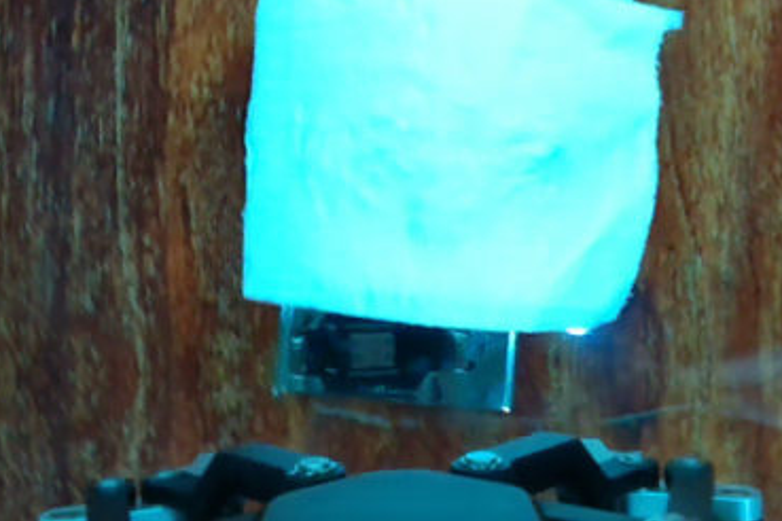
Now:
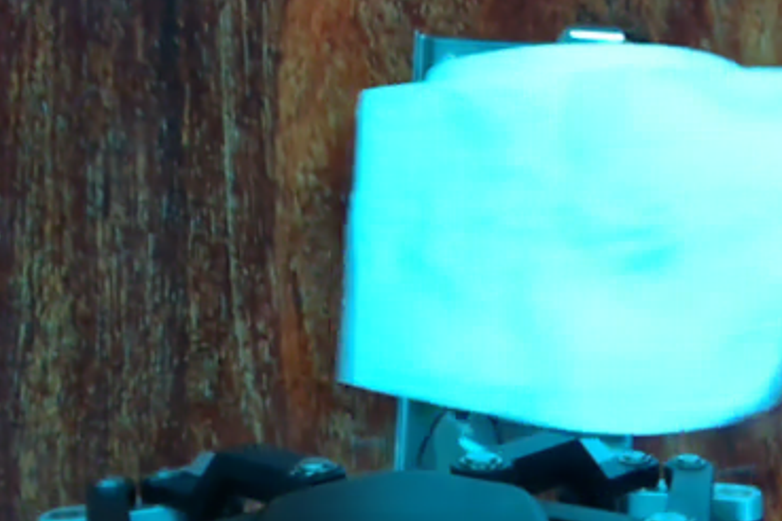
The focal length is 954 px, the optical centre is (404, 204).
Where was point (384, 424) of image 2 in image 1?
[269, 343]
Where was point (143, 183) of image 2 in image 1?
[29, 85]
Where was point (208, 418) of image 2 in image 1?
[88, 331]
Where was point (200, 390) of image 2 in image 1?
[81, 303]
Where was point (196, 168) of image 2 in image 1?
[85, 73]
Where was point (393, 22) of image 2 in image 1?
out of view
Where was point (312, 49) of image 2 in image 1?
out of view
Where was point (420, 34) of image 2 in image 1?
out of view
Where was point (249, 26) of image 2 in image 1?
out of view
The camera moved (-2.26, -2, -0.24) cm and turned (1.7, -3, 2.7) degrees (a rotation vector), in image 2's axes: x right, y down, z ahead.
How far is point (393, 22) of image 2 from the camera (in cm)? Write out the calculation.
In image 1: out of view, so can't triangulate
Depth by eye ≈ 40.4 cm
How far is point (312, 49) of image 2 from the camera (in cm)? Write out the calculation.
In image 1: out of view, so can't triangulate
Depth by eye ≈ 40.0 cm
